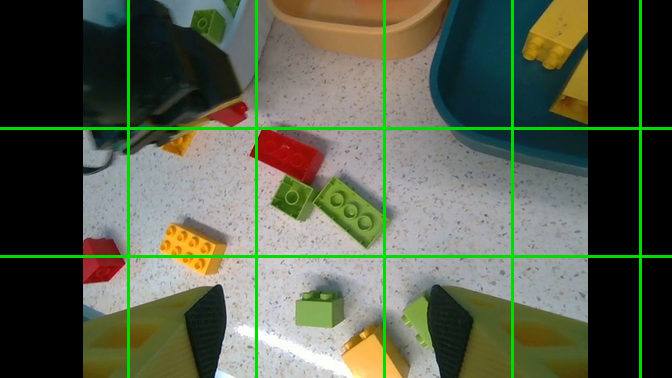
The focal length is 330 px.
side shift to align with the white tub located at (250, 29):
left 7.3 centimeters
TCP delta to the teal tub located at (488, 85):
right 13.6 centimeters, up 2.3 centimeters and forward 21.0 centimeters
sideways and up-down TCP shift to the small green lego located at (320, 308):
left 0.3 centimeters and down 13.1 centimeters
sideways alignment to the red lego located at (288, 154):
left 3.3 centimeters
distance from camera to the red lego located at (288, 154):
30.4 centimeters
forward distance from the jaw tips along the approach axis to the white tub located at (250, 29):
28.4 centimeters
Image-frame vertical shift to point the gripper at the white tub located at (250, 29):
up
